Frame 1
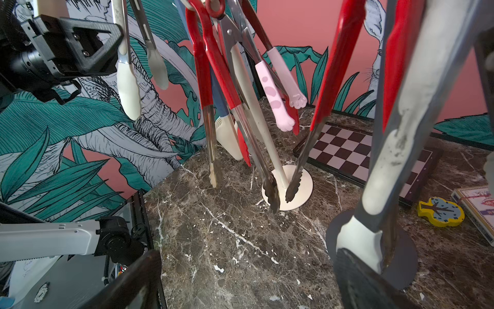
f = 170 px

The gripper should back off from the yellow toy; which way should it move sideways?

left

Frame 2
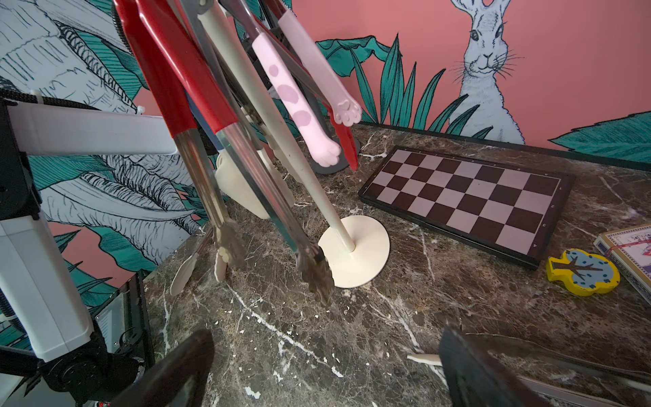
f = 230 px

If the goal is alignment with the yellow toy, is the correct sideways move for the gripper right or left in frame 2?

right

